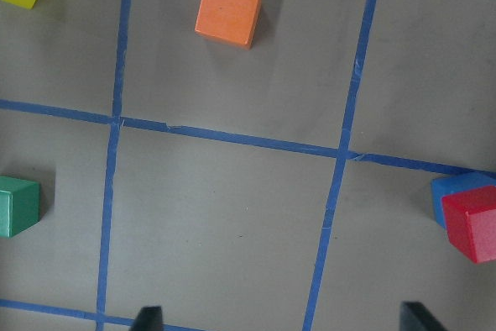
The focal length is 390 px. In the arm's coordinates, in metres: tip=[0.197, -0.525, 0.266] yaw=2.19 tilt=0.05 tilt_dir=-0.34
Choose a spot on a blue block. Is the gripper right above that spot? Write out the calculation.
Blue block: pixel (443, 186)
Going straight down, the gripper lands at: (271, 190)
Gap right in the picture: about 0.172 m
Gap up in the picture: about 0.007 m
Picture right, in the arm's axes = (cos(yaw), sin(yaw)) = (cos(2.19), sin(2.19)) = (-0.580, 0.814)
Picture up, in the arm's axes = (-sin(yaw), cos(yaw)) = (-0.814, -0.580)
Move = gap right * picture right + gap up * picture up = 0.172 * (-0.580, 0.814) + 0.007 * (-0.814, -0.580) = (-0.105, 0.136) m
Target = tip + move = (0.197, -0.525) + (-0.105, 0.136) = (0.092, -0.389) m
Distance to move = sqrt((-0.105)^2 + 0.136^2) = 0.172 m
Lined up (within 0.02 m)? 0.172 >= 0.02, so no
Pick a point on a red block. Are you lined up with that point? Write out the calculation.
Red block: pixel (480, 216)
Going straight down, the gripper lands at: (271, 190)
Gap right in the picture: about 0.175 m
Gap up in the picture: about -0.006 m
Picture right, in the arm's axes = (cos(yaw), sin(yaw)) = (cos(2.19), sin(2.19)) = (-0.580, 0.814)
Picture up, in the arm's axes = (-sin(yaw), cos(yaw)) = (-0.814, -0.580)
Move = gap right * picture right + gap up * picture up = 0.175 * (-0.580, 0.814) + (-0.006) * (-0.814, -0.580) = (-0.097, 0.146) m
Target = tip + move = (0.197, -0.525) + (-0.097, 0.146) = (0.100, -0.379) m
Distance to move = sqrt((-0.097)^2 + 0.146^2) = 0.175 m
Lined up (within 0.02 m)? 0.175 >= 0.02, so no
